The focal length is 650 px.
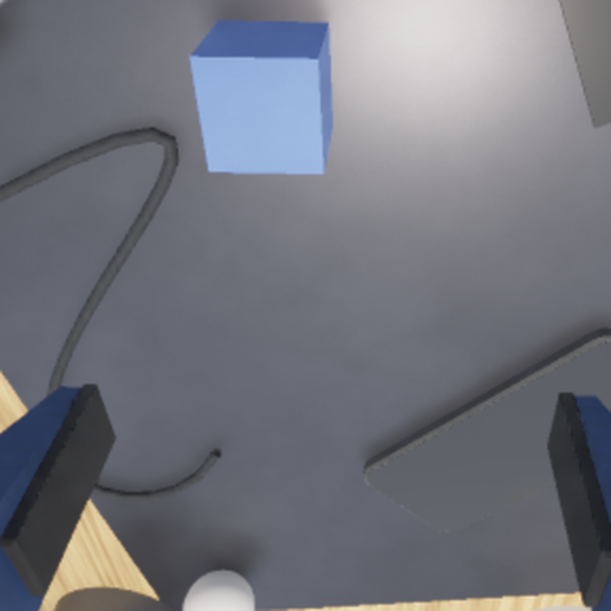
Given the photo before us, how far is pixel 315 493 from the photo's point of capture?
373 millimetres

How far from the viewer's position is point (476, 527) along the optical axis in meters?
0.38

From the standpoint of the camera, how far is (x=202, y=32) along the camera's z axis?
8.58 inches

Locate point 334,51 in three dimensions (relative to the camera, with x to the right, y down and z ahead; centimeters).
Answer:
(1.0, -8.5, 21.6)

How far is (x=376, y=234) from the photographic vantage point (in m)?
0.26

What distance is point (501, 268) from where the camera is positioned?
10.34 inches

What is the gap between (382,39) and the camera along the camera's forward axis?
21.1 centimetres

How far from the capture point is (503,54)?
0.683ft

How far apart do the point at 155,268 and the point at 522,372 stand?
170mm

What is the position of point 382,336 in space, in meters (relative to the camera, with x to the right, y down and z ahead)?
(0.036, 0.014, 0.294)

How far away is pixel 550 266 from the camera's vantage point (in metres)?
0.26
